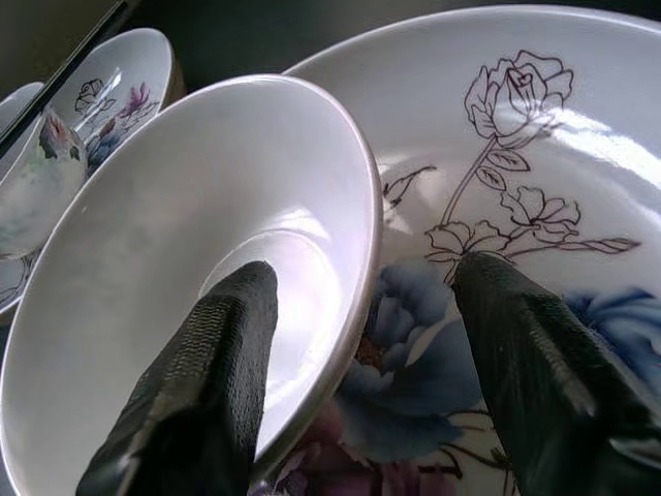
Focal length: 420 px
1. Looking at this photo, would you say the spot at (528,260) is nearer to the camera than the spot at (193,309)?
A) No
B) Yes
A
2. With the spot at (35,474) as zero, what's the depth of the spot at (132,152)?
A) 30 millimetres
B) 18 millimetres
A
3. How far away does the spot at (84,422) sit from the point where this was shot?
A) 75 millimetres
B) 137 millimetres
B
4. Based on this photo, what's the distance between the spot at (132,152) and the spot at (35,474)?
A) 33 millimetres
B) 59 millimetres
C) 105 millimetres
C
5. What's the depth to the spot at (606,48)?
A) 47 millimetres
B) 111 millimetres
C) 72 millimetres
B
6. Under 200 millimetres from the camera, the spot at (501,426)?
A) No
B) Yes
B
